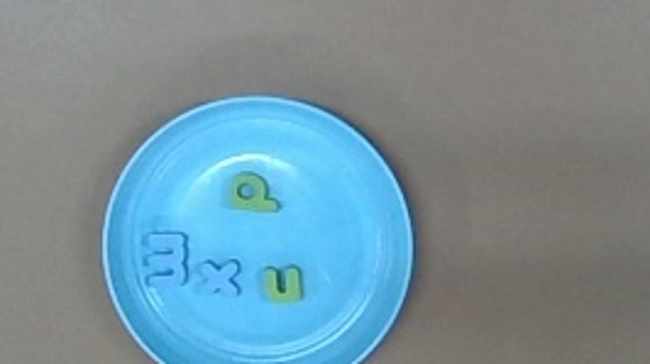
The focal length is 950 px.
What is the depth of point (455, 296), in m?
0.644
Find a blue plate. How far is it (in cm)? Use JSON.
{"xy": [260, 243], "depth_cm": 63.1}
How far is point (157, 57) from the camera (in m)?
0.621
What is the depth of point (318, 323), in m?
0.638
